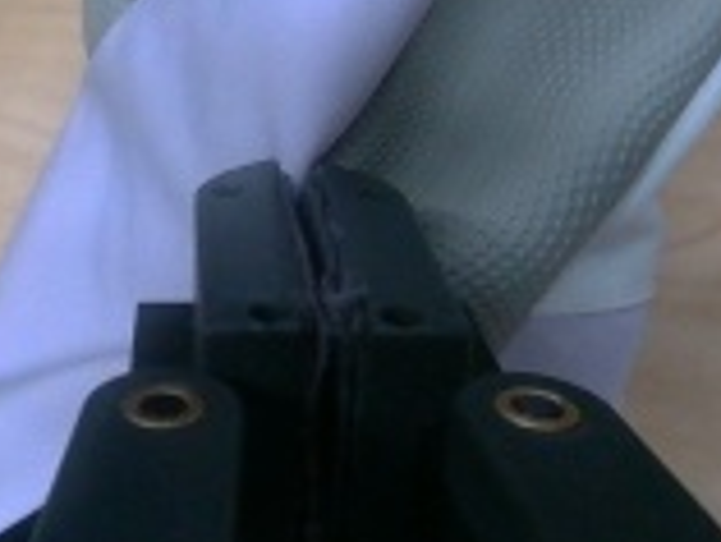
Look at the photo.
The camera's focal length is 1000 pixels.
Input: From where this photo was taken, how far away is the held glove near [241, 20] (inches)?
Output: 4.7 inches
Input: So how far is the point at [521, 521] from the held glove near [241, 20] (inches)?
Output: 2.9 inches
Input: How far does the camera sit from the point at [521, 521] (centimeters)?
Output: 6.5 centimeters
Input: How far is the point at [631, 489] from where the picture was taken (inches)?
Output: 2.7 inches
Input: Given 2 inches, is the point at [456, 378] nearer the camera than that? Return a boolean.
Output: False
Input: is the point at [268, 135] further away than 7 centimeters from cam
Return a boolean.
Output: True
